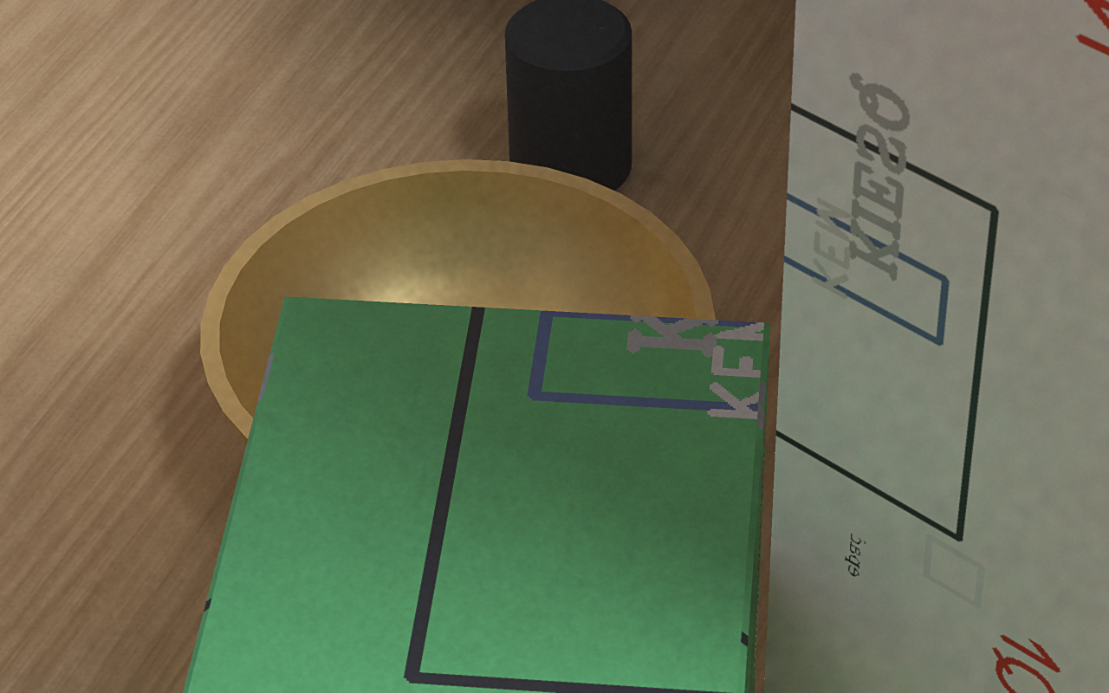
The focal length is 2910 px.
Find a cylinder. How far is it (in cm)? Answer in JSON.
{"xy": [570, 88], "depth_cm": 49.7}
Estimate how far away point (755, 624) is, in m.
0.390
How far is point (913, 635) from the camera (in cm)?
33.5
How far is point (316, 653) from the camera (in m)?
0.336
